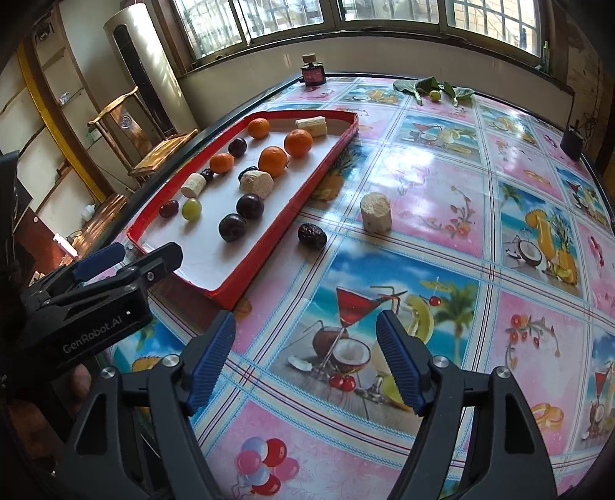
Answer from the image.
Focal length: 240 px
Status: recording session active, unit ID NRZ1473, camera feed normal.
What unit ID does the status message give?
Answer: NRZ1473
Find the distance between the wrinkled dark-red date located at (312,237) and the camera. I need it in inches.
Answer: Approximately 7.5 inches.
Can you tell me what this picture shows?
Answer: A black gripper is held over a table with a colorful printed tablecloth, where a red-rimmed tray holds orange fruits, dark wrinkled fruits and pale chunks.
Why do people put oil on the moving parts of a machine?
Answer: Oil reduces friction, so the parts move smoothly and wear out more slowly.
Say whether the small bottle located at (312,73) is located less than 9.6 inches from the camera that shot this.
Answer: No.
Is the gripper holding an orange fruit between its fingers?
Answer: No, there is nothing between the gripper's fingers.
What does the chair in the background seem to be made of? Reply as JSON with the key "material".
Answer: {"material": "wood"}
